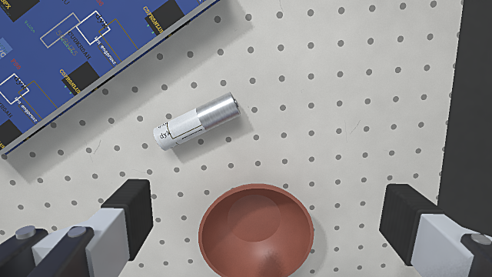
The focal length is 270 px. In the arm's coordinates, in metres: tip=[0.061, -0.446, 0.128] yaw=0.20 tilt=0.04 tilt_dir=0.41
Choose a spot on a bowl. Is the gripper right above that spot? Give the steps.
Bowl: at (256, 232)
Going straight down, the gripper lands at: (252, 137)
Error right in the picture ≈ 0.005 m
Error up in the picture ≈ -0.094 m
Picture right, in the arm's axes = (cos(yaw), sin(yaw)) = (cos(0.20), sin(0.20)) = (0.980, 0.199)
Picture up, in the arm's axes = (-sin(yaw), cos(yaw)) = (-0.199, 0.980)
Move = error right * picture right + error up * picture up = 0.005 * (0.980, 0.199) + (-0.094) * (-0.199, 0.980) = (0.024, -0.091) m
Target = tip + move = (0.061, -0.446) + (0.024, -0.091) = (0.085, -0.537) m
Length of the move = sqrt(0.024^2 + (-0.091)^2) = 0.094 m
Lined up (within 0.02 m)? 0.094 >= 0.02, so no
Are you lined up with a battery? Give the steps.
Battery: at (197, 121)
Going straight down, the gripper lands at: (252, 137)
Error right in the picture ≈ -0.044 m
Error up in the picture ≈ 0.018 m
Picture right, in the arm's axes = (cos(yaw), sin(yaw)) = (cos(0.20), sin(0.20)) = (0.980, 0.199)
Picture up, in the arm's axes = (-sin(yaw), cos(yaw)) = (-0.199, 0.980)
Move = error right * picture right + error up * picture up = -0.044 * (0.980, 0.199) + 0.018 * (-0.199, 0.980) = (-0.047, 0.009) m
Target = tip + move = (0.061, -0.446) + (-0.047, 0.009) = (0.014, -0.437) m
Length of the move = sqrt((-0.047)^2 + 0.009^2) = 0.048 m
Lined up (within 0.02 m)? 0.048 >= 0.02, so no
